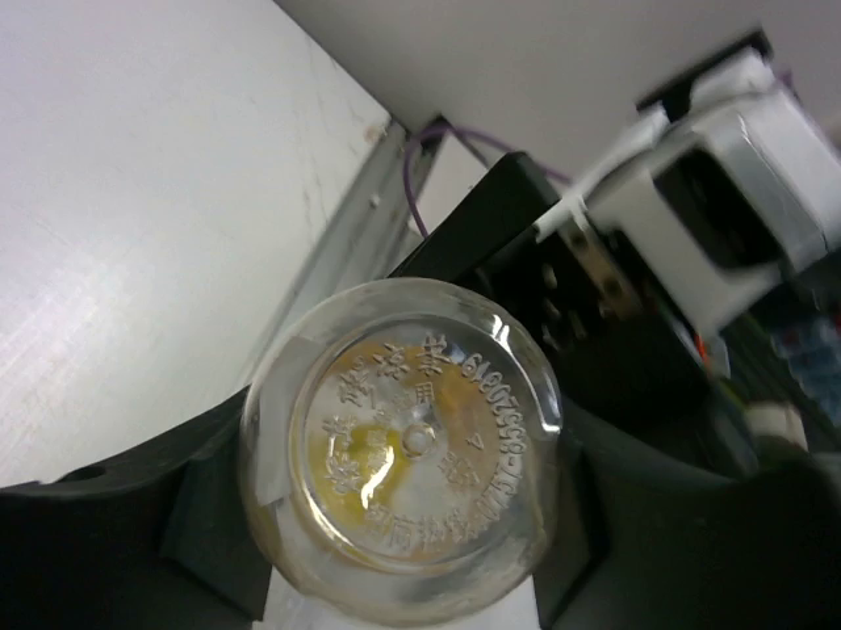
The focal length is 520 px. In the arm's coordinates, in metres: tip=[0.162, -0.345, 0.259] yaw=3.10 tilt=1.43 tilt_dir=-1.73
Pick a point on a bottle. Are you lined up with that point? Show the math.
Bottle: at (408, 440)
Going straight down, the gripper lands at: (154, 499)
Offset right in the image ≈ -0.027 m, after correcting for the viewing angle (in raw pixels, the point is right of the landing spot)
Offset up in the image ≈ -0.031 m, after correcting for the viewing angle (in raw pixels, the point is above the landing spot)
Image right, in the arm's axes = (cos(yaw), sin(yaw)) = (cos(3.10), sin(3.10)) = (-0.999, 0.042)
Image up, in the arm's axes = (-sin(yaw), cos(yaw)) = (-0.042, -0.999)
Move = offset right × image right + offset up × image up = -0.027 × (-0.999, 0.042) + (-0.031) × (-0.042, -0.999) = (0.028, 0.030) m
Goal = tip + move = (0.162, -0.345) + (0.028, 0.030) = (0.190, -0.315) m
Length of the move = √(0.028² + 0.030²) = 0.041 m
Lined up (within 0.02 m)? 0.041 ≥ 0.02, so no
